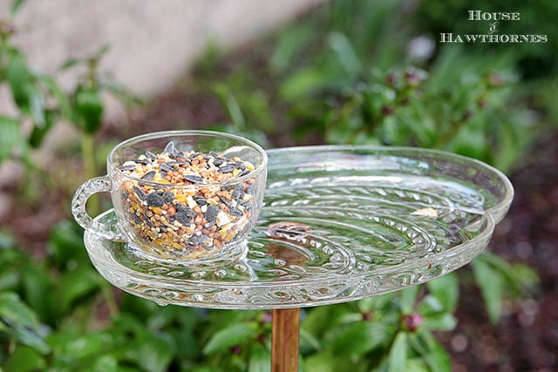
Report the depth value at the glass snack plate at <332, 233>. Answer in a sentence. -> Along the camera's viewing axis, the glass snack plate at <332, 233> is 730 mm out.
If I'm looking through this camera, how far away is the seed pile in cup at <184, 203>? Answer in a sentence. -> The seed pile in cup at <184, 203> sits 674 mm from the camera.
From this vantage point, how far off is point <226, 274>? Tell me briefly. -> The depth of point <226, 274> is 681 mm.
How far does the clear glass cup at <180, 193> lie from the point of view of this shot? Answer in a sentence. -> From the viewpoint of this photo, the clear glass cup at <180, 193> is 674 mm away.
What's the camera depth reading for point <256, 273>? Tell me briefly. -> The range from the camera to point <256, 273> is 684 mm.
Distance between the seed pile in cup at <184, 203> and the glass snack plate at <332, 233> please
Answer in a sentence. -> The distance from the seed pile in cup at <184, 203> to the glass snack plate at <332, 233> is 99 mm.
